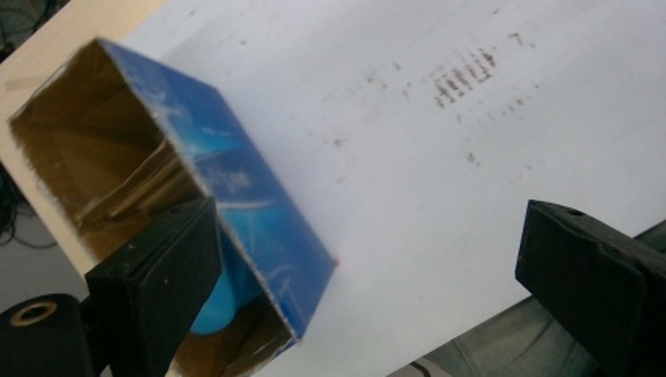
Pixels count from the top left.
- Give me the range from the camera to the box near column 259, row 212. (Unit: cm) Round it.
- 29 centimeters
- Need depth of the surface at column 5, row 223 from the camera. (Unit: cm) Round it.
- 120 centimeters
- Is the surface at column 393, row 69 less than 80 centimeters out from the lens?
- yes
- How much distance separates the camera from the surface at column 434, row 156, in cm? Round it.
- 37 centimeters
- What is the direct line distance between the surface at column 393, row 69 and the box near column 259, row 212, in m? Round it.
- 0.21 meters
